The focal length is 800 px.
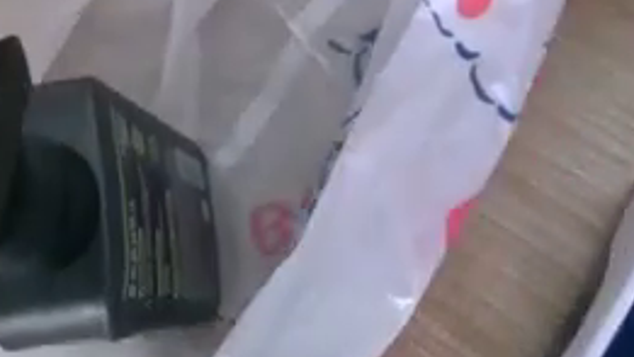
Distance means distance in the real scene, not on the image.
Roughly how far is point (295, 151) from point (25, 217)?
0.131 metres

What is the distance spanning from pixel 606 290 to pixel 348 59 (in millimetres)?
114

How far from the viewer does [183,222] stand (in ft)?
0.798

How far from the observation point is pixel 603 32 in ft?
0.890

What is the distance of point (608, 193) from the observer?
0.264 m

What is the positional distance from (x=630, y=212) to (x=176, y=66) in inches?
6.11

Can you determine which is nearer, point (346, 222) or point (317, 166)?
point (346, 222)

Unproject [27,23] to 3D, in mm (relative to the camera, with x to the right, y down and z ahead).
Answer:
(-104, -56, 274)

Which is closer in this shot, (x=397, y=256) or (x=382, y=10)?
(x=397, y=256)

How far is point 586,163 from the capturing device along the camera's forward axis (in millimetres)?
266

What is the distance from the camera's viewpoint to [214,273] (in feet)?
0.889

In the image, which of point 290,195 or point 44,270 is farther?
point 290,195

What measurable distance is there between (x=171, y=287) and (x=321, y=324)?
0.056 m

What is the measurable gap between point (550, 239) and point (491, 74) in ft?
0.297

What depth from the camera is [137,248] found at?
7.86 inches

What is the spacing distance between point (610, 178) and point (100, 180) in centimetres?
16.6

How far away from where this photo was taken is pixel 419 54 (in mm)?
205

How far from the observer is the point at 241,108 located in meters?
0.283

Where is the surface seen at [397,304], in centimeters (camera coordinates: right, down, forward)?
(1.7, 2.8, 18.1)

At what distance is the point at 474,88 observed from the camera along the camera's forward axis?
194 millimetres

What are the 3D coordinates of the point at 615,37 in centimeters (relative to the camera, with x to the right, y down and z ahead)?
(10.1, -4.8, 27.0)
